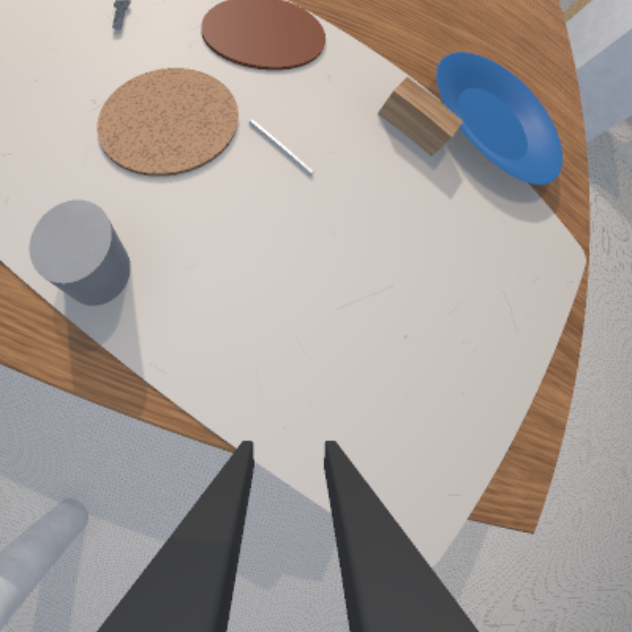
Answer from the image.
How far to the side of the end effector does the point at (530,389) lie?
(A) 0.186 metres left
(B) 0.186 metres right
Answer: B
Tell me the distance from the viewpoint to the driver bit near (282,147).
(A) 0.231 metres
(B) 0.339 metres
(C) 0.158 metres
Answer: A
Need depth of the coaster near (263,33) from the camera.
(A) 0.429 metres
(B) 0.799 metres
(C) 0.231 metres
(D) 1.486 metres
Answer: C
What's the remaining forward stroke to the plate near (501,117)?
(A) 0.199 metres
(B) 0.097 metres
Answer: A
